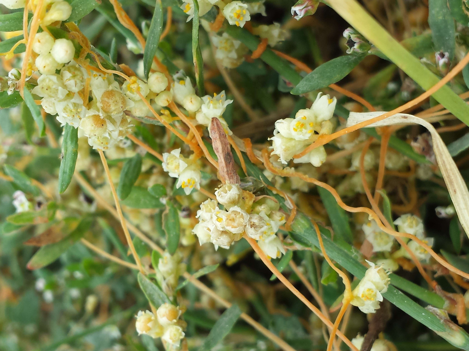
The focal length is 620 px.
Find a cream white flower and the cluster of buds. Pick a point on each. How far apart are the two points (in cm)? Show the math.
Cream white flower: pixel (50, 87), depth ≈ 8.2 cm
Cluster of buds: pixel (239, 220), depth ≈ 8.0 cm
Gap in the image plane ≈ 3.1 cm
Depth gap = 8.2 - 8.0 = 0.2 cm
Total distance = √(gap in the image plane² + depth gap²) = √(3.1² + 0.2²) = 3.1 cm
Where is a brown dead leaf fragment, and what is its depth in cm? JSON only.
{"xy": [223, 152], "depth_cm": 8.5}
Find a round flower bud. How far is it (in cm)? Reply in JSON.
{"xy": [72, 77], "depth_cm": 8.3}
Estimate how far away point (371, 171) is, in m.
0.106
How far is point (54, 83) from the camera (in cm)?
8.2
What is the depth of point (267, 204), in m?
0.087
